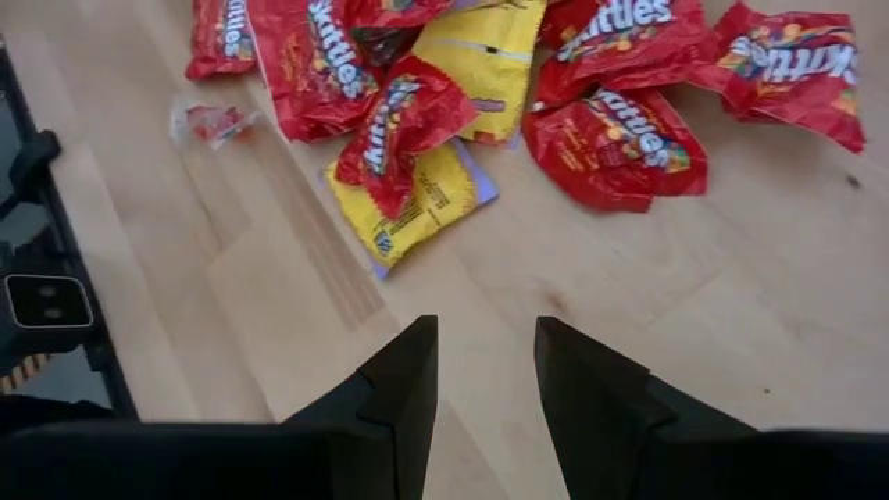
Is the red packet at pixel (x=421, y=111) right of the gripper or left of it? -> left
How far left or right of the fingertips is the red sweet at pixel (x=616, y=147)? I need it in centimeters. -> 6.3 cm to the right
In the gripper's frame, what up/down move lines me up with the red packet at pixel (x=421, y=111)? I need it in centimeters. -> 4.3 cm up
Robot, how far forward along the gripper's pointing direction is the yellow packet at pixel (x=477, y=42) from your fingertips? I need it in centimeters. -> 15.7 cm
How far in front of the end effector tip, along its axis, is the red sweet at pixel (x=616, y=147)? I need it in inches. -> 4.1 in
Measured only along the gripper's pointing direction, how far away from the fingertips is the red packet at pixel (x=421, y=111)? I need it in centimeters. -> 13.5 cm
